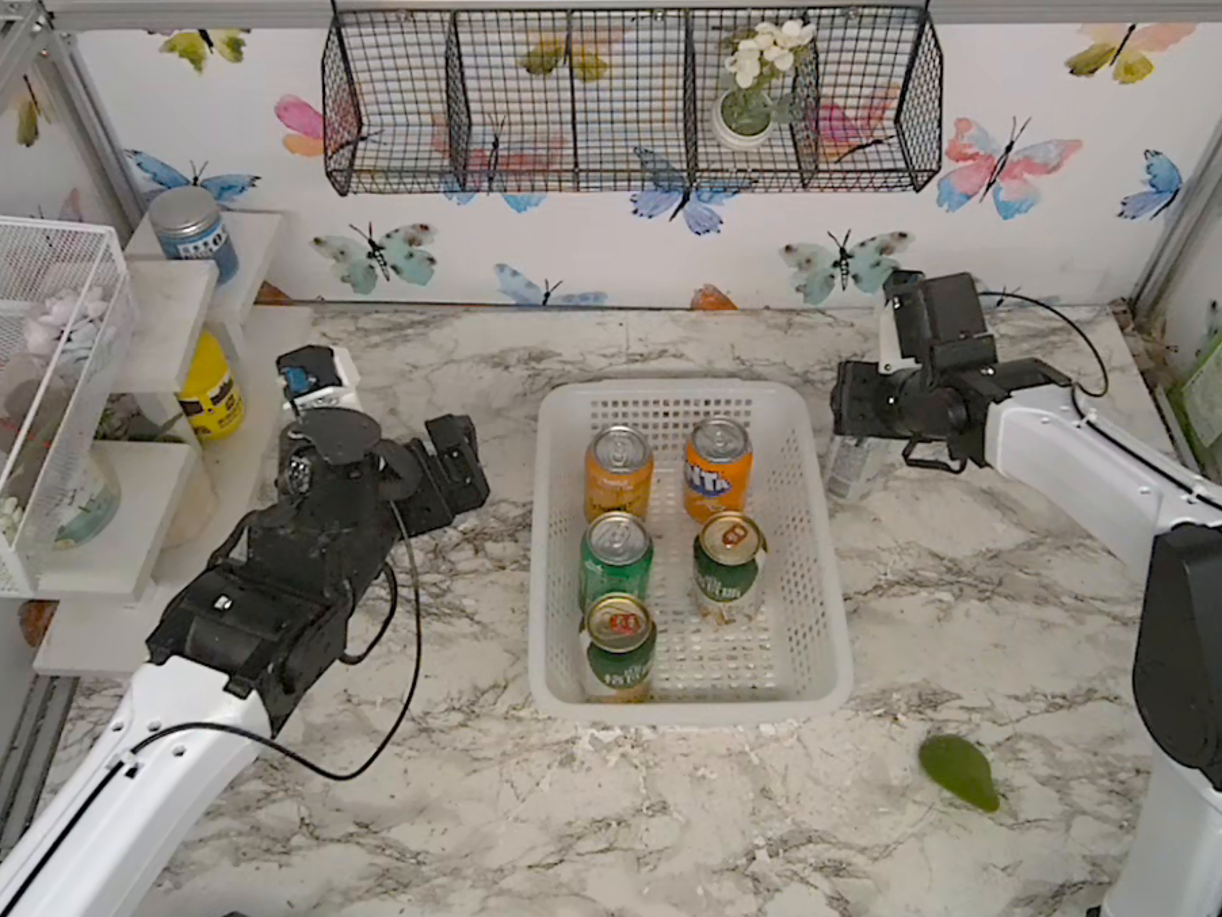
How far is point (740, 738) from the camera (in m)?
0.90
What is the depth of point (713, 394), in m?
1.02
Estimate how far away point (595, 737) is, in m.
0.90
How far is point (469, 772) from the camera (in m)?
0.89
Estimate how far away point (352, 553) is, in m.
0.61
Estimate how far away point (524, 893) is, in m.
0.82
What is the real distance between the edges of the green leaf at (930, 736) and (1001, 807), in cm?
7.6
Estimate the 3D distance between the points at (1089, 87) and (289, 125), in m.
0.83
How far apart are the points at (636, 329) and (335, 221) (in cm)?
37.1
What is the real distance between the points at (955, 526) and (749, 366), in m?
0.29
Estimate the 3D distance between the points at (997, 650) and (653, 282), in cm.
55.9
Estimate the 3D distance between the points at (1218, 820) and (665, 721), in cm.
46.0
